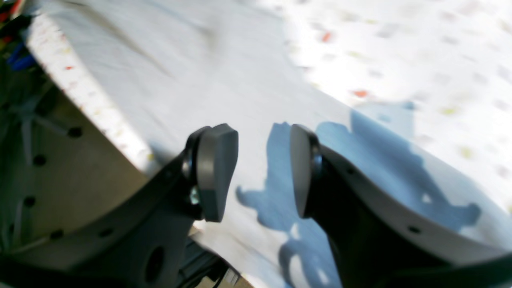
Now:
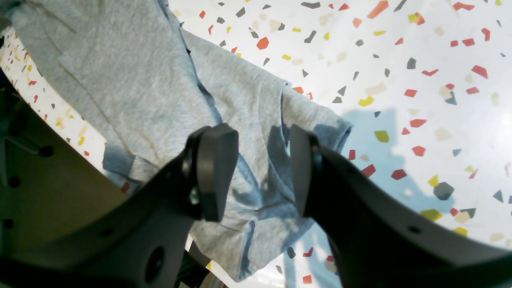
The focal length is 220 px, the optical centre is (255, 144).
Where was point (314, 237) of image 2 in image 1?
hidden
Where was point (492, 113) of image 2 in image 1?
out of view
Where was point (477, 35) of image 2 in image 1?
out of view
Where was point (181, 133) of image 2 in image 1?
hidden
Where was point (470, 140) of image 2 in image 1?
out of view
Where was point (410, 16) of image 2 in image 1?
out of view
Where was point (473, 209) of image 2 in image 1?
out of view
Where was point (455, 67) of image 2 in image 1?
out of view
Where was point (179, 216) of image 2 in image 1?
on the gripper
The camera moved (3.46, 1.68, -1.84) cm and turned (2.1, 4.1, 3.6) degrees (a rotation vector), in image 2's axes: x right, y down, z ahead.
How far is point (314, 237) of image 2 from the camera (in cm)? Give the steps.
Same point in image 1: hidden, so can't triangulate
Depth ~ 19.8 cm
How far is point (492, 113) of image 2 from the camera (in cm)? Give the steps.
Same point in image 1: out of view, so can't triangulate
Depth ~ 16.5 cm
